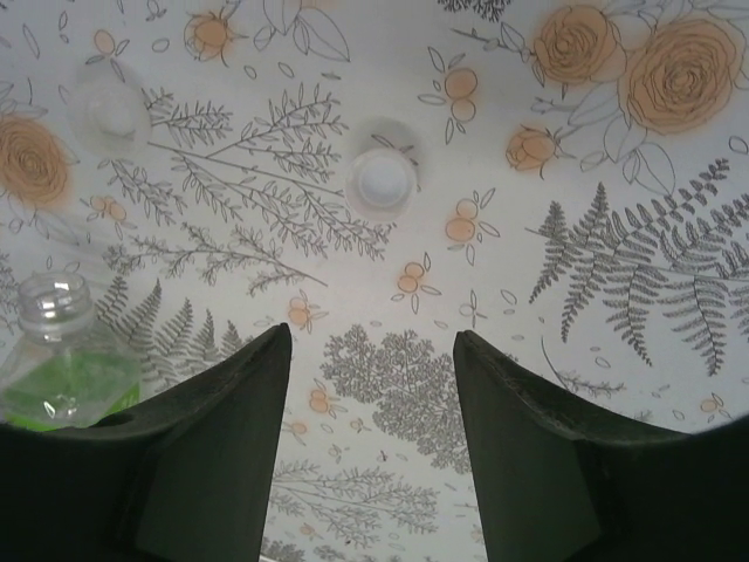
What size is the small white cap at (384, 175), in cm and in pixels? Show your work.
Real span ≈ 3.4 cm
Endpoints: (364, 217), (397, 150)
Span in pixels = √((397 − 364)² + (217 − 150)²) = 75 px
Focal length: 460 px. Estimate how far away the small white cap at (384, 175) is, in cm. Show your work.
Distance from the camera = focal length × real span ÷ span in pixels = 460 × 3.4 ÷ 75 = 20.9 cm
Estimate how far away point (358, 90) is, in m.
0.188
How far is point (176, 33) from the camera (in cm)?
18.9
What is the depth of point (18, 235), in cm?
24.7
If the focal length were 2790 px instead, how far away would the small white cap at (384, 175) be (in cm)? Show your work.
Distance from the camera = focal length × real span ÷ span in pixels = 2790 × 3.4 ÷ 75 = 126.5 cm
